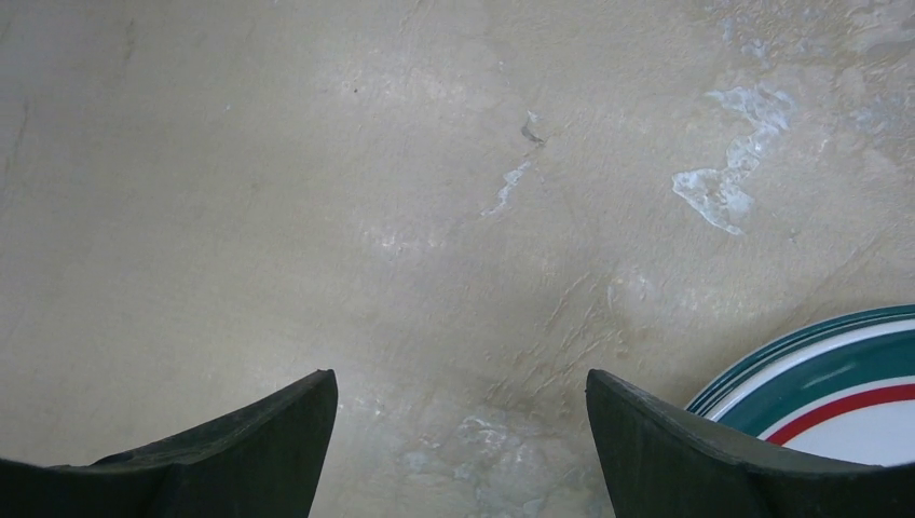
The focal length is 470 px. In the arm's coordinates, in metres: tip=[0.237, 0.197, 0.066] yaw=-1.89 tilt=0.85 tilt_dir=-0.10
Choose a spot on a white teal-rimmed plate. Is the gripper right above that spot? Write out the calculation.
White teal-rimmed plate: at (815, 394)
Going straight down, the gripper lands at: (491, 360)
Offset right in the picture ≈ 0.113 m
Offset up in the picture ≈ -0.007 m
Picture right, in the arm's axes = (cos(yaw), sin(yaw)) = (cos(-1.89), sin(-1.89)) = (-0.314, -0.949)
Picture up, in the arm's axes = (-sin(yaw), cos(yaw)) = (0.949, -0.314)
Move = offset right × picture right + offset up × picture up = 0.113 × (-0.314, -0.949) + (-0.007) × (0.949, -0.314) = (-0.042, -0.105) m
New position = tip + move = (0.237, 0.197) + (-0.042, -0.105) = (0.195, 0.092) m
Distance to move = √((-0.042)² + (-0.105)²) = 0.113 m
Lined up (within 0.02 m)? 0.113 ≥ 0.02, so no
